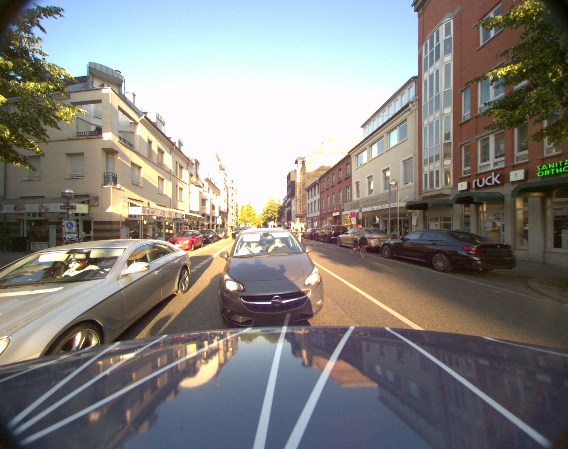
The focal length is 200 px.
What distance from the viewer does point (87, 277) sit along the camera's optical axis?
11.2 feet

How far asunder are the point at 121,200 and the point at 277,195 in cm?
4594

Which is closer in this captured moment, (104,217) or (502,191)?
(502,191)

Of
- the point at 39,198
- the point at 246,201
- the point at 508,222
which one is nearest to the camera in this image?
the point at 508,222

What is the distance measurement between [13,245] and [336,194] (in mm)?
29657

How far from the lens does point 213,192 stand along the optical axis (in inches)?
1697

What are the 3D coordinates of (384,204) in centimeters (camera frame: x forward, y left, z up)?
(1503, -752, 170)

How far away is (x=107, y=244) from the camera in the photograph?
12656 mm

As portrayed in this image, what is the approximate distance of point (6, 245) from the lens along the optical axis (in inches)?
535

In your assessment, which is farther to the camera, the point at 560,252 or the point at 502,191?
the point at 502,191

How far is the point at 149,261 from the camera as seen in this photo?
3.62m

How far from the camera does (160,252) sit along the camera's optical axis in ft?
13.5

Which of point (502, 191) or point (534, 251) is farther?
point (502, 191)

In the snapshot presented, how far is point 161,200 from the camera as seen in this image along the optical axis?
19.2 metres

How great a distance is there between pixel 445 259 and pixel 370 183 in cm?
1456

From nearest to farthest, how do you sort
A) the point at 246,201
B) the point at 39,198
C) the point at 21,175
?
the point at 21,175 < the point at 39,198 < the point at 246,201

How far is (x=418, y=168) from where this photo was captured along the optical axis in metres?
13.3

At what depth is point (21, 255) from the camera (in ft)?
41.0

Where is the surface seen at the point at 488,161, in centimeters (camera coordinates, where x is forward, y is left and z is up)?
(930, -946, 303)

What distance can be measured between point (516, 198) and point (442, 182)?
4223 millimetres

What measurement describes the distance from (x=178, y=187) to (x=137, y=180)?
766 cm

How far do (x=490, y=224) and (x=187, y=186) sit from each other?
2901 cm

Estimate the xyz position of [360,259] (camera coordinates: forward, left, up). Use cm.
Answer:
(985, -373, -160)
